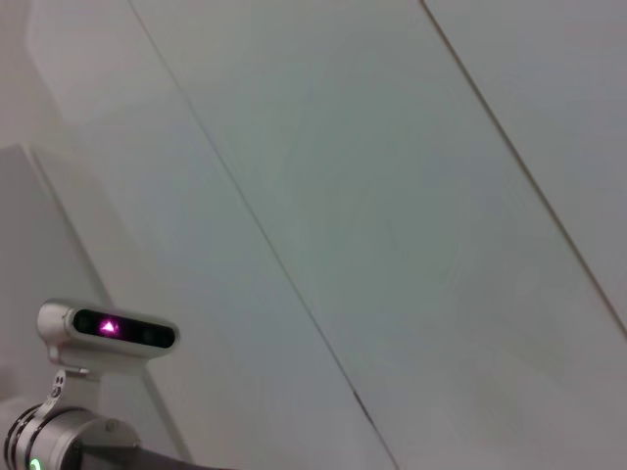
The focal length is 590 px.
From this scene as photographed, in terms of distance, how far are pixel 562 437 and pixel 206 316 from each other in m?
0.597

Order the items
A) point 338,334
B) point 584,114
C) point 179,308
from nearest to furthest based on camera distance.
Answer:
point 584,114 < point 338,334 < point 179,308

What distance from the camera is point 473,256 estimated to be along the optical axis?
531 mm

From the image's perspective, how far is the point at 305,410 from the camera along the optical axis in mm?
848

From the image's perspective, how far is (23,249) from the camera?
1.407 m

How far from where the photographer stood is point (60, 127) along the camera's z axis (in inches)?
44.79

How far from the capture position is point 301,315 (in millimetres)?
763

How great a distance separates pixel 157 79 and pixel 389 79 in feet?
1.296

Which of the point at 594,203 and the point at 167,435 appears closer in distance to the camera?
the point at 594,203

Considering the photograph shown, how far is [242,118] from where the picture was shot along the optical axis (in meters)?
0.693

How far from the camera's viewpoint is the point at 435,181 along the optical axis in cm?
52.8

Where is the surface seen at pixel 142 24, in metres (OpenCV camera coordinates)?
(-0.227, -0.272, 0.766)

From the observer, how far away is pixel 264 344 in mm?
864

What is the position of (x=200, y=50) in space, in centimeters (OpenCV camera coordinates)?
(-14.0, -21.9, 70.0)

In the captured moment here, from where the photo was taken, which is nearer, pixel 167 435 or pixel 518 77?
pixel 518 77

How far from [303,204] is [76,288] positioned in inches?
37.11

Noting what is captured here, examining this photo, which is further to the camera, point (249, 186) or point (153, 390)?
point (153, 390)

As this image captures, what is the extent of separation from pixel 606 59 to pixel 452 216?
0.183 m

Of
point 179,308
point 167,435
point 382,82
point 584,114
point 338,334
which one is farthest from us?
point 167,435

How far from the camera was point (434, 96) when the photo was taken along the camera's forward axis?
49.6cm

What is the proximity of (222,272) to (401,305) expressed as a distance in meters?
0.339

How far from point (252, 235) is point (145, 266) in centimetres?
39.8

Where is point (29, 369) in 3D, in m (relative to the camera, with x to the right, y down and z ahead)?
(-0.643, 0.294, 1.327)
